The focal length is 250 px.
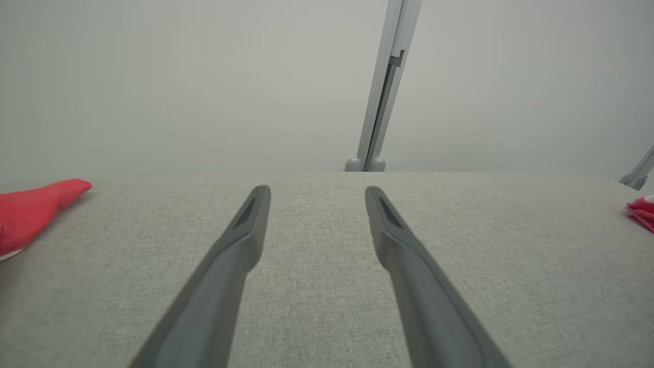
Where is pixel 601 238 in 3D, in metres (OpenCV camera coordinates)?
(0.308, 0.070, 0.267)

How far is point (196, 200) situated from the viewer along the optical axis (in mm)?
263

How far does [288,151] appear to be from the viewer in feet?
2.001

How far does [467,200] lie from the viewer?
31.2 cm

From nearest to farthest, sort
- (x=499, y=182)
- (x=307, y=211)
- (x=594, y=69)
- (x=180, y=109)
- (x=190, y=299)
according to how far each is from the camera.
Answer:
(x=190, y=299), (x=307, y=211), (x=499, y=182), (x=180, y=109), (x=594, y=69)

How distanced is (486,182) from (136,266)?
0.425 meters

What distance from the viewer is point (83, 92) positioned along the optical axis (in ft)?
1.533

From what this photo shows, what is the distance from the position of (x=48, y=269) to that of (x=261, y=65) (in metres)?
0.446

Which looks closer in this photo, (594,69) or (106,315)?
(106,315)

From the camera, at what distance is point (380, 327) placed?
6.33 inches

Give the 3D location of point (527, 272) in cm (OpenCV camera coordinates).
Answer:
(17.4, 8.3, 21.2)

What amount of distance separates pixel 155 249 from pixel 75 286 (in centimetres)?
5.2

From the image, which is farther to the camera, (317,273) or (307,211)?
(307,211)

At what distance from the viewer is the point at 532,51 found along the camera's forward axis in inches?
22.90

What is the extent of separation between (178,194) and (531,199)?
0.439 m

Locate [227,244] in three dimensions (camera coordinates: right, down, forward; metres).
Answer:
(-0.030, 0.020, 0.075)

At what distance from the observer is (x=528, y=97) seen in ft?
2.127

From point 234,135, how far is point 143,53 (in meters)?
0.220

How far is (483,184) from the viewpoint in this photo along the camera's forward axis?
1.182ft

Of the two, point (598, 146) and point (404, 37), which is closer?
point (404, 37)

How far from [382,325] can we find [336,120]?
0.486m

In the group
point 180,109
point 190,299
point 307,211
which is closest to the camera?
point 190,299

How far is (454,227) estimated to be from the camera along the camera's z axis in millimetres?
258
